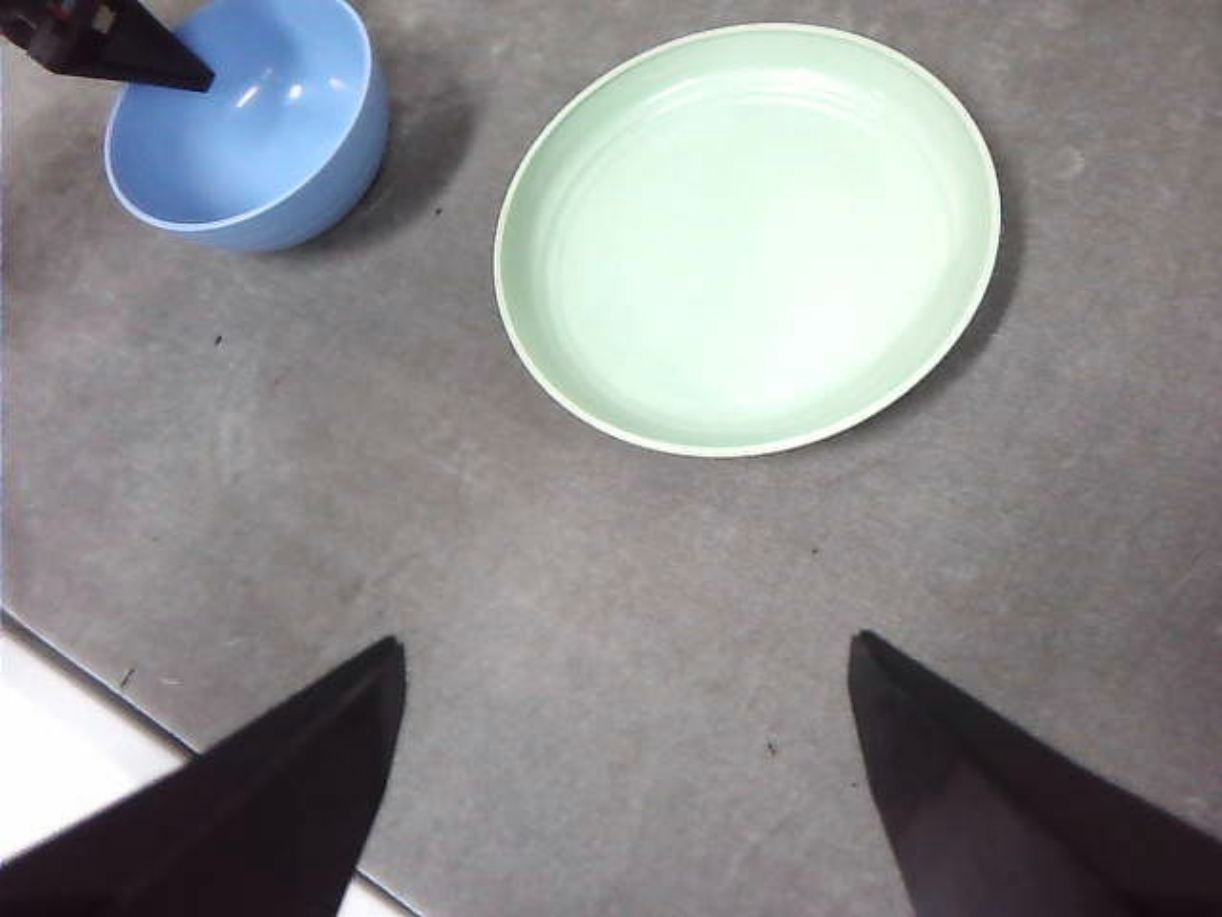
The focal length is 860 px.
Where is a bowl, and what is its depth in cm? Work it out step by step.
Location: (249, 134)
Endpoints: (107, 126), (388, 126)
Size in the image = 388 - 107 = 281 px
Actual size ~ 13.5 cm
Depth = focal length * actual size / size in the image = 860 * 13.5 / 281 = 41.3 cm
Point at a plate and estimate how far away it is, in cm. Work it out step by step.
Location: (745, 230)
Endpoints: (493, 240), (999, 240)
Size in the image = 999 - 493 = 506 px
Actual size ~ 20.0 cm
Depth = focal length * actual size / size in the image = 860 * 20.0 / 506 = 34.0 cm
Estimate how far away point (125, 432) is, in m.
0.41
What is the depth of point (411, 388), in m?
0.38
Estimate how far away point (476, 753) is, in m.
0.32
